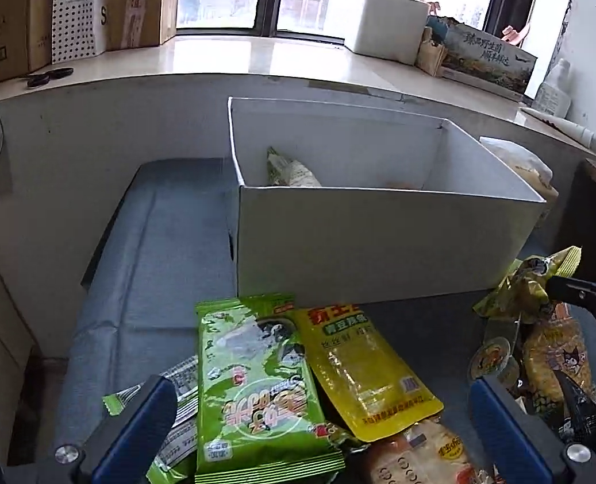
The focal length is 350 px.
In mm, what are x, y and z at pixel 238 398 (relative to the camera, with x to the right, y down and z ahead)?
(-36, 91, 190)

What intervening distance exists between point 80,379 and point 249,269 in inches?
6.27

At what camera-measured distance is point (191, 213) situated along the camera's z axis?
392 millimetres

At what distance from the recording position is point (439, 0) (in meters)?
0.857

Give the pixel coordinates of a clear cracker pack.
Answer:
[422, 476]

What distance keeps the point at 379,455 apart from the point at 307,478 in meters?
0.057

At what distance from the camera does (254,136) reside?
39.9 centimetres

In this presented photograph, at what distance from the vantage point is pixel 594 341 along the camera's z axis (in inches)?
11.93

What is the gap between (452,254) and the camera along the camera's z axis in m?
0.296

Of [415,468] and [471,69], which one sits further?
[471,69]

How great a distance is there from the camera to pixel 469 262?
31.0 cm

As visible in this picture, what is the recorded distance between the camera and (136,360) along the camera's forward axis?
0.238m

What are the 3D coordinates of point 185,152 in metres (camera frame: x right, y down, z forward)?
(-0.166, -0.134, 0.493)

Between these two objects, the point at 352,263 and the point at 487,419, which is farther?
the point at 352,263

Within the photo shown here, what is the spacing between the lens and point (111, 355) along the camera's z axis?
0.237 metres

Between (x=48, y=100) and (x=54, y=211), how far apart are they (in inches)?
7.77

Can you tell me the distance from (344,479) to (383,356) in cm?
9.4

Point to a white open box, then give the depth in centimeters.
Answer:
(376,235), 26.0 centimeters

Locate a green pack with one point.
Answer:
(256,395)

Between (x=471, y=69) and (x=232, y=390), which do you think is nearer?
(x=232, y=390)

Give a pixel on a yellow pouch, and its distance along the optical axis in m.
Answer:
(365,372), 0.228 m
